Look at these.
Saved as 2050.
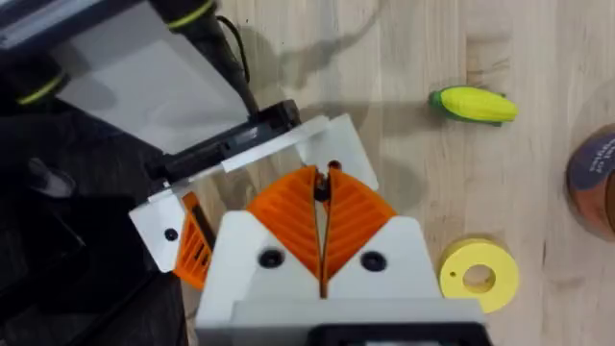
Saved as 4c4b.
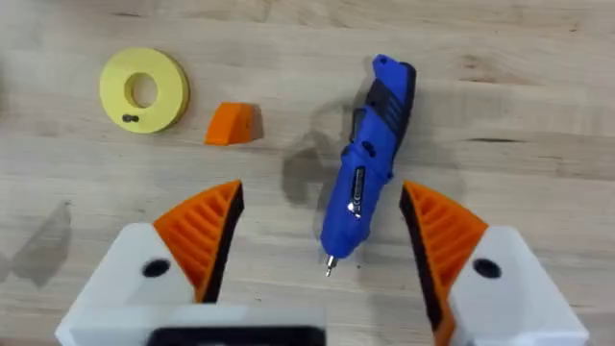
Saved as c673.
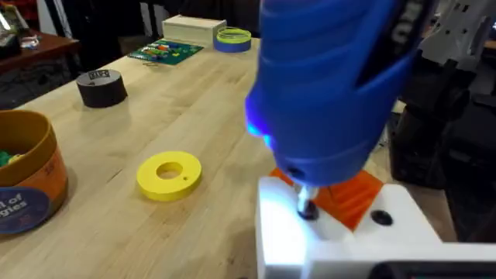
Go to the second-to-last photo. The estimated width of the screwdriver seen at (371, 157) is 55 mm.
